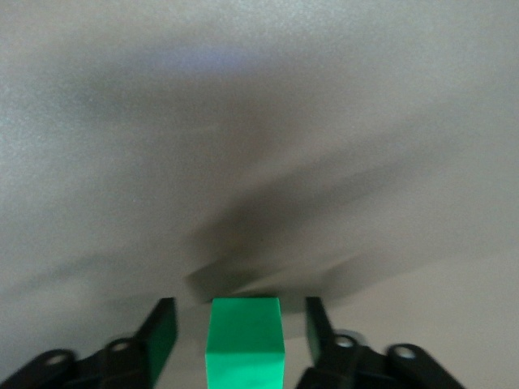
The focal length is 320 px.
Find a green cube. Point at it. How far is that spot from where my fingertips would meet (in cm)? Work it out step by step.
Where the fingertips would meet: pixel (240, 309), depth ≈ 16.4 cm
Green cube: pixel (245, 335), depth ≈ 15.1 cm
Forward = object depth − fingertip depth = 15.1 − 16.4 = -1.3 cm
Right of the fingertips ≈ 0.3 cm
Down from the fingertips ≈ 0.8 cm
Distance = √(forward² + right² + down²) = √((-1.3)² + 0.3² + 0.8²) = 1.6 cm
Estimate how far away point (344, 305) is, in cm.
17.7
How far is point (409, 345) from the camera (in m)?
0.105
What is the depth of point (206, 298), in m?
0.171
